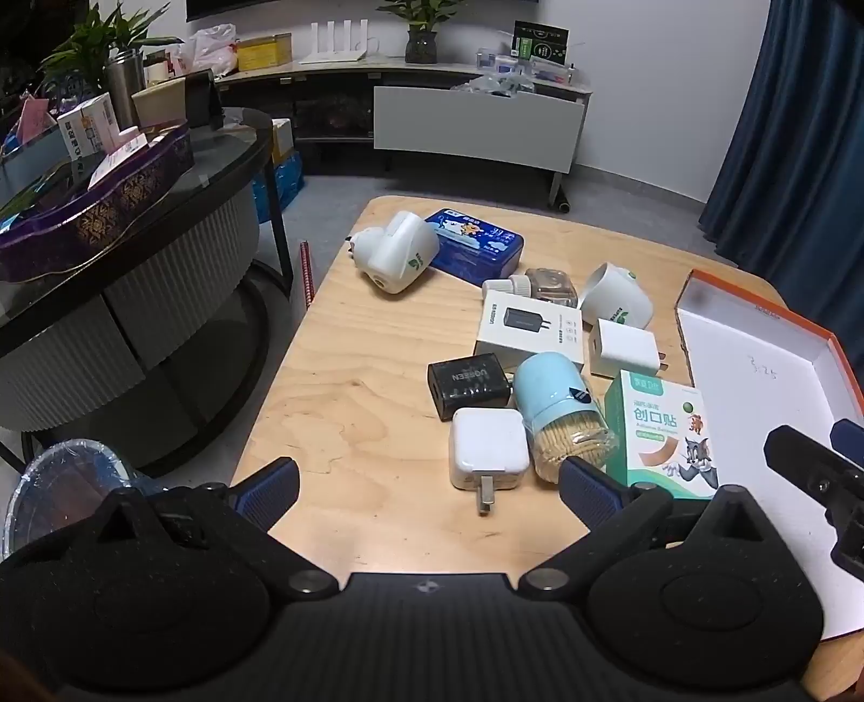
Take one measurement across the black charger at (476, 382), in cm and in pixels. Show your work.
Real size ≈ 4.8 cm
Edge pixels: (431, 394), (505, 376)
Apparent size = √((505 - 431)² + (394 - 376)²) = 76 px
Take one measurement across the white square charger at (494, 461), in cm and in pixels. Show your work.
Real size ≈ 4.2 cm
Edge pixels: (450, 461), (530, 461)
Apparent size = 530 - 450 = 80 px
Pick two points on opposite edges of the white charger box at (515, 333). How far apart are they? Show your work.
Real size ≈ 7.4 cm
Edge pixels: (479, 326), (582, 348)
Apparent size = √((582 - 479)² + (348 - 326)²) = 105 px
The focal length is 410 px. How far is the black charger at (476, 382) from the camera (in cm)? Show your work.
Distance = focal length × real size / apparent size = 410 × 4.8 / 76 = 25.9 cm
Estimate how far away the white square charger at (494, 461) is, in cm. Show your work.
Distance = focal length × real size / apparent size = 410 × 4.2 / 80 = 21.5 cm
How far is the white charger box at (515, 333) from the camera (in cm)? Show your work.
Distance = focal length × real size / apparent size = 410 × 7.4 / 105 = 28.9 cm
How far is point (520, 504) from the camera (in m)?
0.217
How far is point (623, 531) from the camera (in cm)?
7.4
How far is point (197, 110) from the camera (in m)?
0.487
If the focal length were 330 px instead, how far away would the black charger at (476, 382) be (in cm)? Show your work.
Distance = focal length × real size / apparent size = 330 × 4.8 / 76 = 20.8 cm
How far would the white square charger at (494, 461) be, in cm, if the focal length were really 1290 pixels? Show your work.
Distance = focal length × real size / apparent size = 1290 × 4.2 / 80 = 67.7 cm
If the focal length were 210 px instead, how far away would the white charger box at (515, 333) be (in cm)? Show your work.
Distance = focal length × real size / apparent size = 210 × 7.4 / 105 = 14.8 cm
